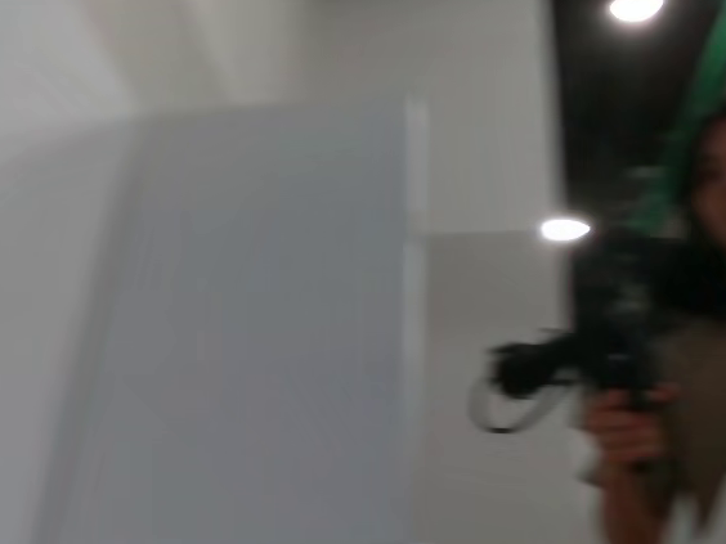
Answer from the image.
- ok so the surface at (474, 174) and the surface at (431, 526), which one is further away from the camera in this shot
- The surface at (474, 174)
- For the surface at (460, 458) and the surface at (222, 163), which is farther from the camera?
- The surface at (460, 458)
- Depth reading at the surface at (497, 534)?
- 132 centimetres
- Is the surface at (422, 39) less than 100 centimetres away from where the picture was taken? (yes/no)
- No
- is the surface at (76, 199) closer than 36 centimetres to the camera
(yes/no)
- No
